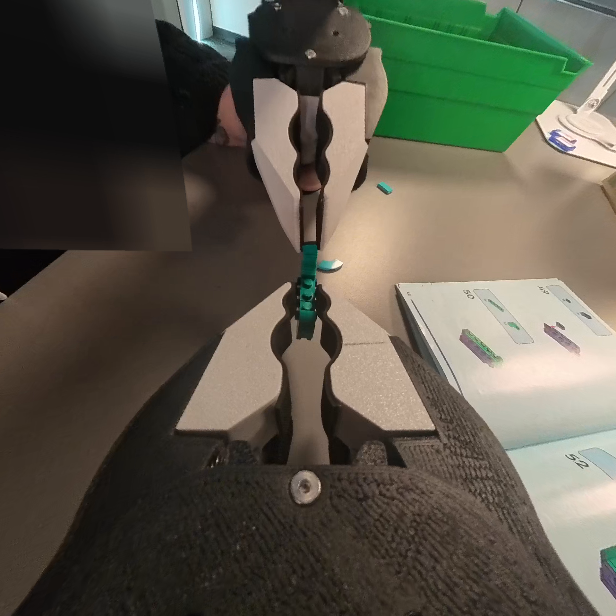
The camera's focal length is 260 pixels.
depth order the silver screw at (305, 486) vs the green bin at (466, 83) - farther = green bin
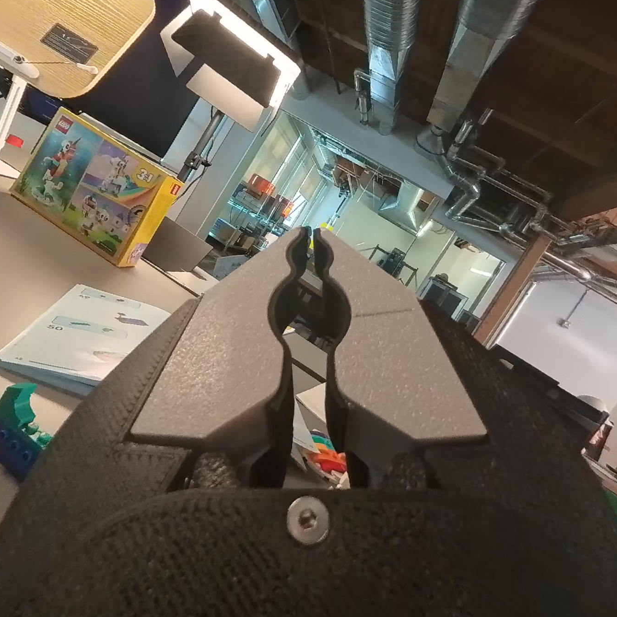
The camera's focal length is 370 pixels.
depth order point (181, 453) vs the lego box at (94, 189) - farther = lego box at (94, 189)
